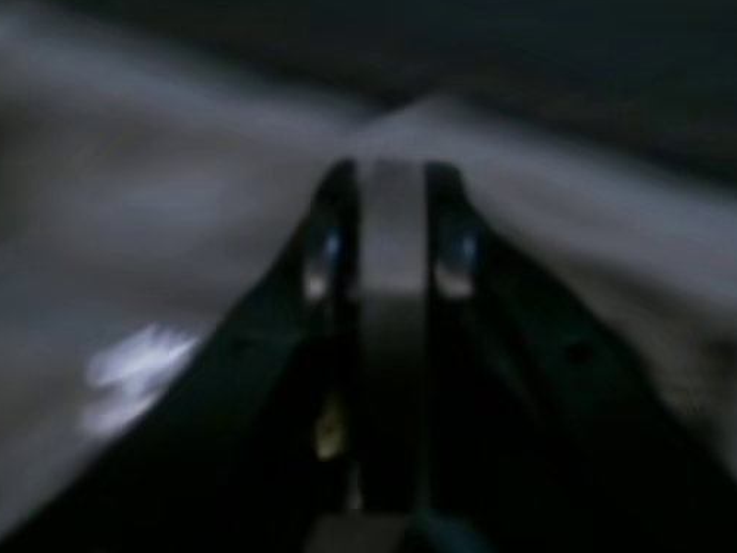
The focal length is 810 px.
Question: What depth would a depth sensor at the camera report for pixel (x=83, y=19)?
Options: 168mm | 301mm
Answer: 168mm

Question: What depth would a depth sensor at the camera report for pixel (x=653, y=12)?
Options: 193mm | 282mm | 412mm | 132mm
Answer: 132mm

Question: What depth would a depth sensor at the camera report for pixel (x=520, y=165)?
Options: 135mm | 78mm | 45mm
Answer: 135mm

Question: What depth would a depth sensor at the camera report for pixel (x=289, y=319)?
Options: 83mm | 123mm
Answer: 83mm

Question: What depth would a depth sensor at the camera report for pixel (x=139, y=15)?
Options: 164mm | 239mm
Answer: 164mm

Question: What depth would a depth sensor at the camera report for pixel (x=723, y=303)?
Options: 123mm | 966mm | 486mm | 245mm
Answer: 123mm

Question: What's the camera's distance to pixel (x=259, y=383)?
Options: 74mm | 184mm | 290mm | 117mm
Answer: 74mm

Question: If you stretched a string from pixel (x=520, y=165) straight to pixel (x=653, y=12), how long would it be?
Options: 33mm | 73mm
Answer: 33mm

